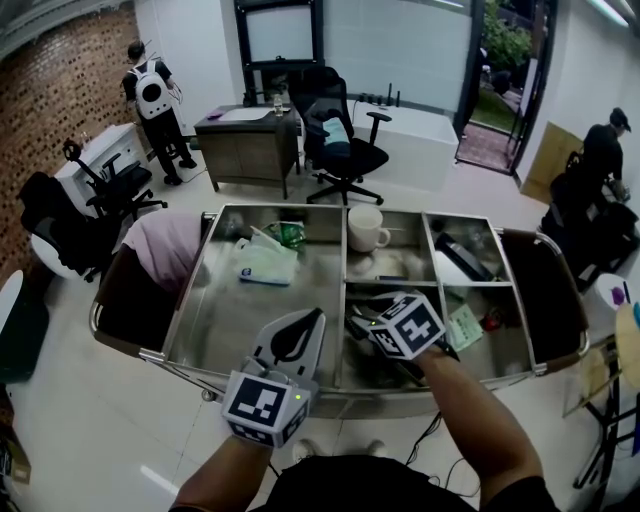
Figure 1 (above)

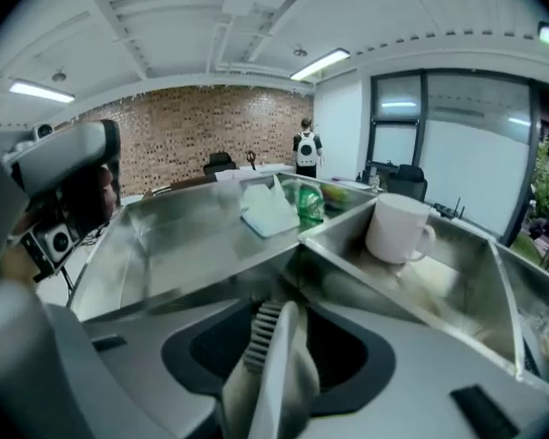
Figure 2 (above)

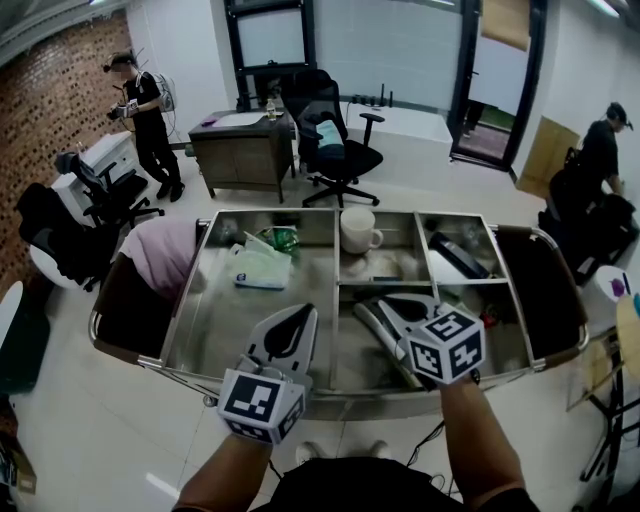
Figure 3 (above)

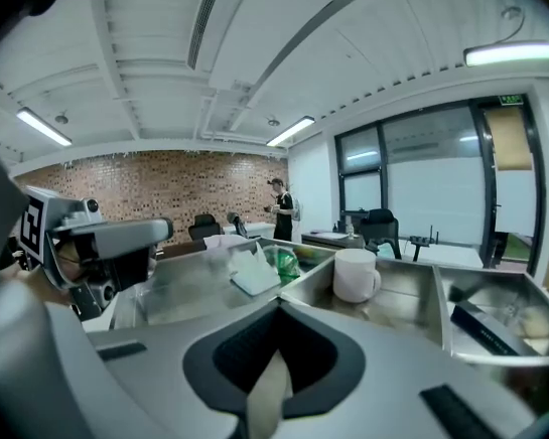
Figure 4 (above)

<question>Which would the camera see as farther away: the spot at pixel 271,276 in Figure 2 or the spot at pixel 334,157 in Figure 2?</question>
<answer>Of the spot at pixel 271,276 in Figure 2 and the spot at pixel 334,157 in Figure 2, the more distant from the viewpoint is the spot at pixel 334,157 in Figure 2.</answer>
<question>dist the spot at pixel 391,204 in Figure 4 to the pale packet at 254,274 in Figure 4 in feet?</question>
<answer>Measured in 3D, the distance from the spot at pixel 391,204 in Figure 4 to the pale packet at 254,274 in Figure 4 is 9.2 feet.</answer>
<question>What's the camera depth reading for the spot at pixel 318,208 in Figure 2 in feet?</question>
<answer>Seen from the camera, the spot at pixel 318,208 in Figure 2 lies at a depth of 1.1 feet.</answer>
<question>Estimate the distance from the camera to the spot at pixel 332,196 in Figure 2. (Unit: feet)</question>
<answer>In camera coordinates, the spot at pixel 332,196 in Figure 2 has a depth of 1.3 feet.</answer>
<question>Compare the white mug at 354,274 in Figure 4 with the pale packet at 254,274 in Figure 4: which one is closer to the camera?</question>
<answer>Comparing how far the white mug at 354,274 in Figure 4 and the pale packet at 254,274 in Figure 4 are from the camera, the nearer is the white mug.</answer>
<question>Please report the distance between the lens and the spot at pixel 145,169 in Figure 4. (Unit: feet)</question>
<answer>As far as I can tell, the spot at pixel 145,169 in Figure 4 is 8.6 feet from the camera.</answer>
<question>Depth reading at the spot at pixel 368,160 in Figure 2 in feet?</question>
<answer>Along the camera's viewing axis, the spot at pixel 368,160 in Figure 2 is 8.5 feet out.</answer>
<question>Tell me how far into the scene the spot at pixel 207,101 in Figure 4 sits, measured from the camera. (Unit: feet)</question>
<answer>In camera coordinates, the spot at pixel 207,101 in Figure 4 has a depth of 6.3 feet.</answer>
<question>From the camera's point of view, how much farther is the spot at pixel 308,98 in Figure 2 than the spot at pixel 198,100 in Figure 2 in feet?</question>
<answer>Behind the spot at pixel 198,100 in Figure 2, at a greater camera distance, sits the spot at pixel 308,98 in Figure 2, by 2.4 feet.</answer>
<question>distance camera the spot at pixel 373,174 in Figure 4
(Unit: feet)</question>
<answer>The distance from the camera to the spot at pixel 373,174 in Figure 4 comes out to 8.1 feet.</answer>
